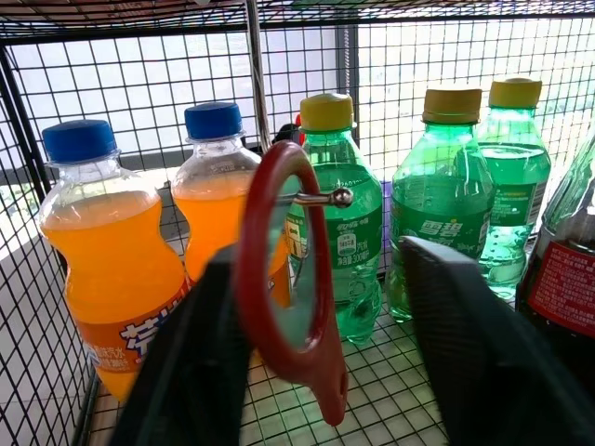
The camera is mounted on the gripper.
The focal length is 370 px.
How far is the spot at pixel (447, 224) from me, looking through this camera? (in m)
Maybe 0.221 m.

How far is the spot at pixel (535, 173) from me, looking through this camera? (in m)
Maybe 0.249 m.

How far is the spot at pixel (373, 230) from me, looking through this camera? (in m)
Maybe 0.222 m.

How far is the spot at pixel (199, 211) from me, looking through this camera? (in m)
Maybe 0.198 m.

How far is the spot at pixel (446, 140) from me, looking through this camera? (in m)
Maybe 0.217 m.

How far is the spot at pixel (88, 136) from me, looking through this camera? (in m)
Maybe 0.169 m.

